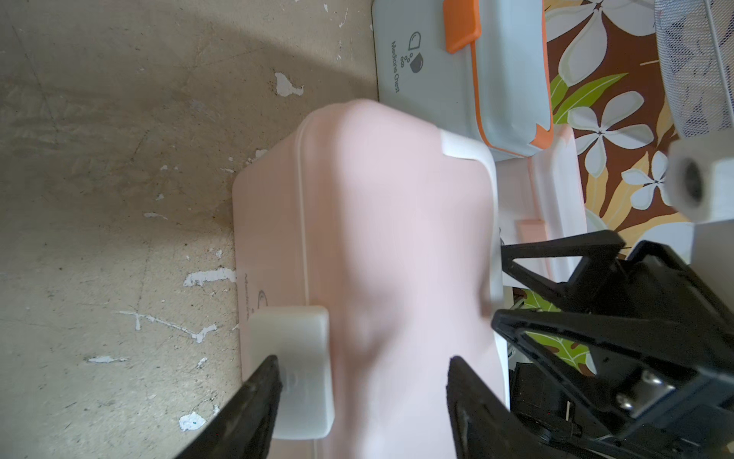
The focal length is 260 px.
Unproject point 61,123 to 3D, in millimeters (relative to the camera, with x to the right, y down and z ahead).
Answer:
(-181, -58, 152)

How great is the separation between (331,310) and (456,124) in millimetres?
221

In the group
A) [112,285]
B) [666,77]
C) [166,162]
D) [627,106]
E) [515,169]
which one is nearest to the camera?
[112,285]

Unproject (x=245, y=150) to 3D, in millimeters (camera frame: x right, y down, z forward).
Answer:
(-104, -62, 222)

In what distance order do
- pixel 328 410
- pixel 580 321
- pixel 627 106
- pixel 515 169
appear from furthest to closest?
pixel 627 106, pixel 515 169, pixel 580 321, pixel 328 410

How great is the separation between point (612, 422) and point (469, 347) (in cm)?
7.6

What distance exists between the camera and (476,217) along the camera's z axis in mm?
164

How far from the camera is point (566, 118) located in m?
0.567

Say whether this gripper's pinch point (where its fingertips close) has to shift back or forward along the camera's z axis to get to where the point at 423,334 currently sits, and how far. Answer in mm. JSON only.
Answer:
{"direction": "forward", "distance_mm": 29}

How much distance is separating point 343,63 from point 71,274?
0.291 meters

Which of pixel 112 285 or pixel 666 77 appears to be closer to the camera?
pixel 112 285

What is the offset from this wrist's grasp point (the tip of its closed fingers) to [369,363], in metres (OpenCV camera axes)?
(0.002, 0.001, 0.007)

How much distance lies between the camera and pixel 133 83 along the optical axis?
0.574 ft

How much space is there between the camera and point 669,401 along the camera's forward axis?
0.115m

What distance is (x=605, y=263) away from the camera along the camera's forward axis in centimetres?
17.7

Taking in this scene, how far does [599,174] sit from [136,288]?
0.751 meters

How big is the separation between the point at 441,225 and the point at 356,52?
270 mm

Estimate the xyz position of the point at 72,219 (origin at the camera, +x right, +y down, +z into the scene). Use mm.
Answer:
(-175, -4, 154)

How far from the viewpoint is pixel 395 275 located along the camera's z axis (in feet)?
0.373

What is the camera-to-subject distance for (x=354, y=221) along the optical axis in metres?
0.103

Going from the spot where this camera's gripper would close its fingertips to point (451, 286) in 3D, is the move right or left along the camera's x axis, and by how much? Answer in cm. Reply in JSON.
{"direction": "right", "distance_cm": 4.7}

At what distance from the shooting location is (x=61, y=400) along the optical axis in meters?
0.148

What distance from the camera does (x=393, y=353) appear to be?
0.364 feet

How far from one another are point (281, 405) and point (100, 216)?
16.6 cm

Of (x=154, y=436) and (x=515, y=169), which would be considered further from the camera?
(x=515, y=169)

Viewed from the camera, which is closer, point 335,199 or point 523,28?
point 335,199

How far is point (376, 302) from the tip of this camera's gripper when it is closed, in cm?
2.4
